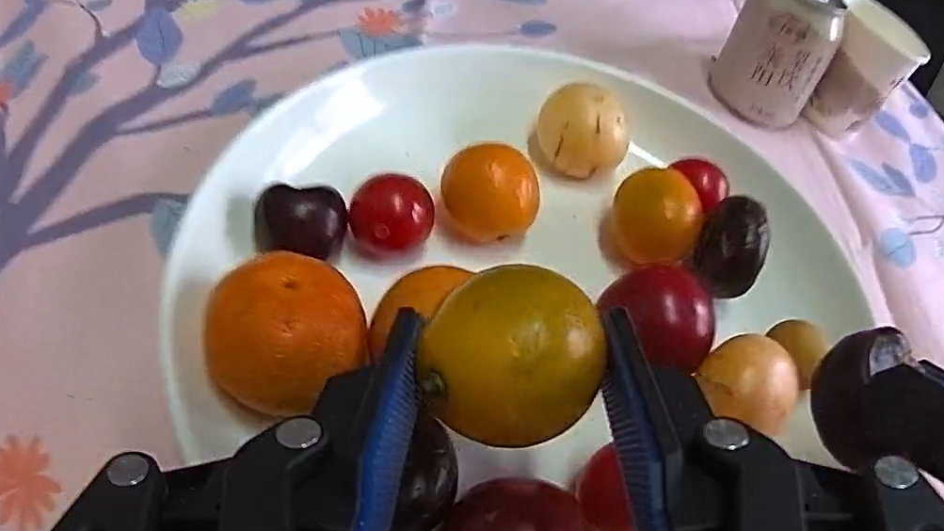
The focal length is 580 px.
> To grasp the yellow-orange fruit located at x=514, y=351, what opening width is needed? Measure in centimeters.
3.6
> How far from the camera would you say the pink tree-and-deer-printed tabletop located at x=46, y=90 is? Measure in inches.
8.7
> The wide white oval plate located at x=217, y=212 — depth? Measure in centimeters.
17.0
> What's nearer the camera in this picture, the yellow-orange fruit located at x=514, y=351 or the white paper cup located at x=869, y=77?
yellow-orange fruit
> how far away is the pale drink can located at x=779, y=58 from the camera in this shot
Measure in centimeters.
30.7
